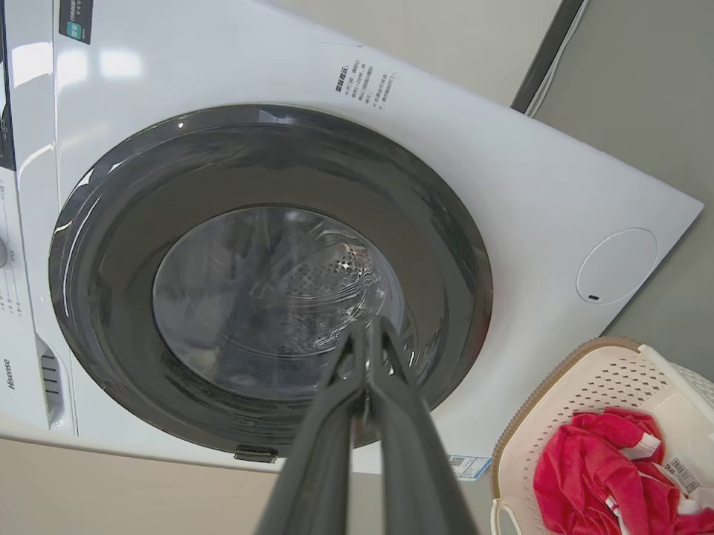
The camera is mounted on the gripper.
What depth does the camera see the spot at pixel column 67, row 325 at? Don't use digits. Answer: Thirty-eight centimetres.
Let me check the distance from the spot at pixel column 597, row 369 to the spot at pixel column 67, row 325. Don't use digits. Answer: Fifty-seven centimetres.
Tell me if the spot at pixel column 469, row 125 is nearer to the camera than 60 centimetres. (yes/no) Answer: Yes.
